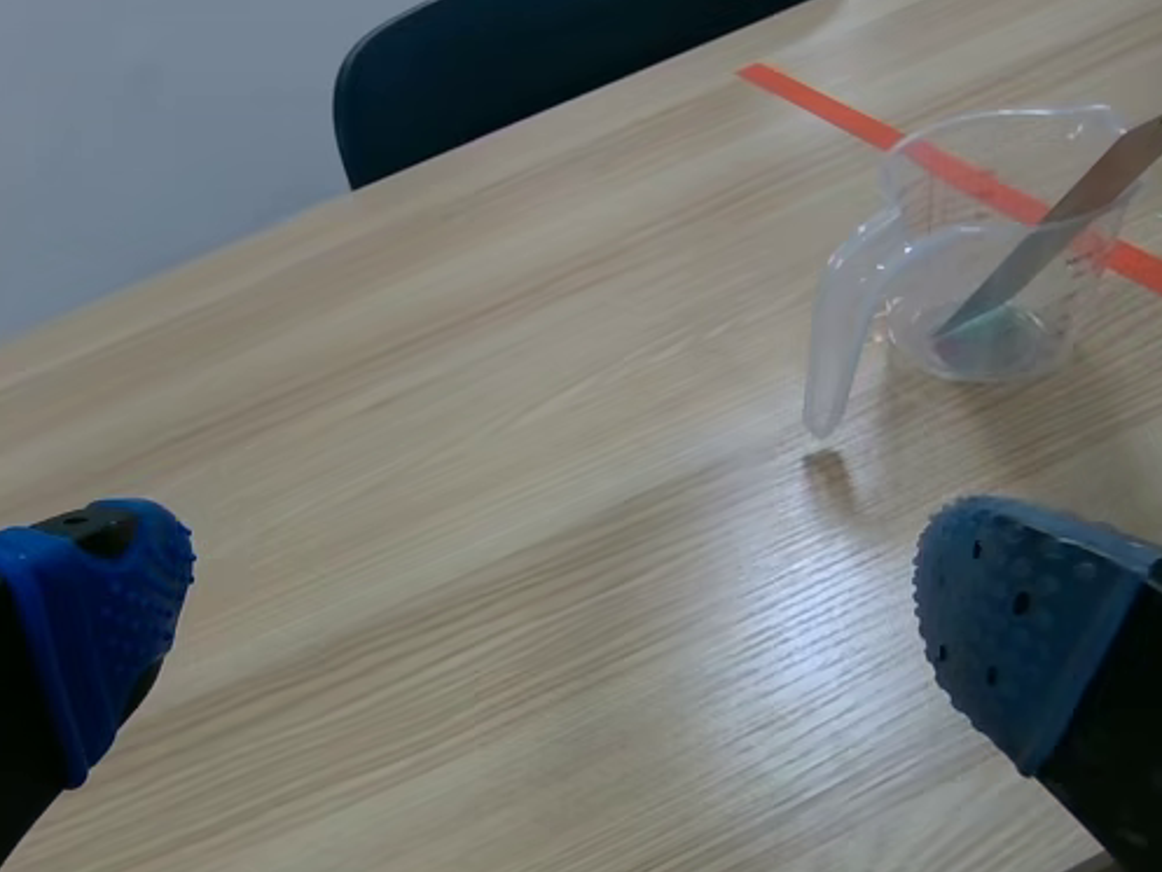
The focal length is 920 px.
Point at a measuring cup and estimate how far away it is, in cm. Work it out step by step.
Position in the image: (971, 181)
Edges: (923, 132), (993, 379)
Apparent span = √((993 - 923)² + (379 - 132)²) = 257 px
Actual span ≈ 11.1 cm
Distance = focal length · actual span / apparent span = 920 · 11.1 / 257 = 39.7 cm
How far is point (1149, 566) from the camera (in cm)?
7.7
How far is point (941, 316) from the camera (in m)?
0.381
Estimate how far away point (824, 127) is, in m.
0.577
